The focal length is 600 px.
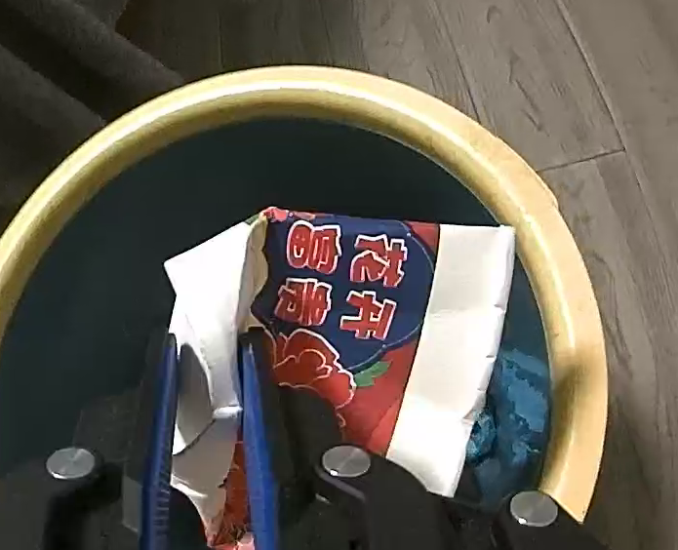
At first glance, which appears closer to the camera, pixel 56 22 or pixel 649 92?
pixel 56 22

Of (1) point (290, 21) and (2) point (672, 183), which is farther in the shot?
(1) point (290, 21)

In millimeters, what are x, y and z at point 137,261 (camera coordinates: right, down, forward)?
(-102, -6, 292)

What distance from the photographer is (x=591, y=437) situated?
161 mm

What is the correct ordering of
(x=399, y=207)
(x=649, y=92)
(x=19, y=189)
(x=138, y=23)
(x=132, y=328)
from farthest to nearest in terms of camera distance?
(x=138, y=23)
(x=649, y=92)
(x=19, y=189)
(x=132, y=328)
(x=399, y=207)

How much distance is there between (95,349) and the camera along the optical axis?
29.3cm

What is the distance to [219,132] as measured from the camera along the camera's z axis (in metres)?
0.252

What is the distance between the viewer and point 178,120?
24.7 cm

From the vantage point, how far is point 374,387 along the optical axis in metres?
0.132

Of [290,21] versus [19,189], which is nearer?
[19,189]

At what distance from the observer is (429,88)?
1.747 ft

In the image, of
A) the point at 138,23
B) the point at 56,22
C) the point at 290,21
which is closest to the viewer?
the point at 56,22

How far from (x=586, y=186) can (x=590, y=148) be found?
0.119 feet

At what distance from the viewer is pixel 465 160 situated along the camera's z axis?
0.205 m

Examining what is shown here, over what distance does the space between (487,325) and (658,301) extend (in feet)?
1.182

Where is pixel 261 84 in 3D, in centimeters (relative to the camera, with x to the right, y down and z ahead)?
(-3.0, -7.8, 23.6)

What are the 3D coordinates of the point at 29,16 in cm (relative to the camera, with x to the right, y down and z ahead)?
(-20.9, -17.9, 34.7)

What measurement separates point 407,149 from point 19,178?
0.350 metres

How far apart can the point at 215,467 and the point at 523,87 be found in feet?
1.579

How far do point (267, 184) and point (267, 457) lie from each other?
0.212 m

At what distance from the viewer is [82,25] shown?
0.380 meters

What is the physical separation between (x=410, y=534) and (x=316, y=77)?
196mm

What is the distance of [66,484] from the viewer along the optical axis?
7.0 cm
